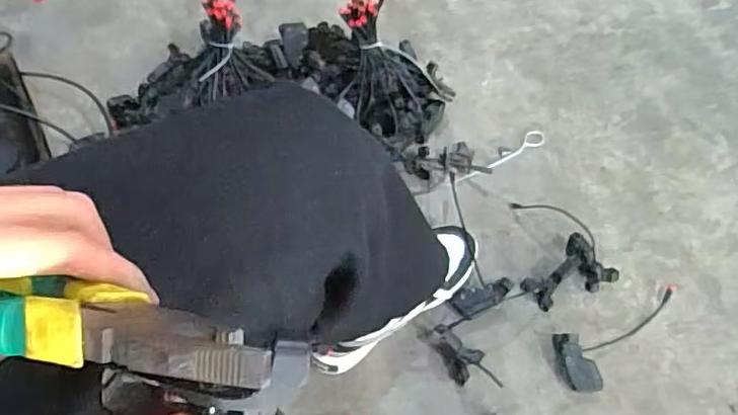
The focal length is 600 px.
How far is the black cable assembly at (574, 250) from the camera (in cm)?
85.1
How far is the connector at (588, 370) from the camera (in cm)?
78.8
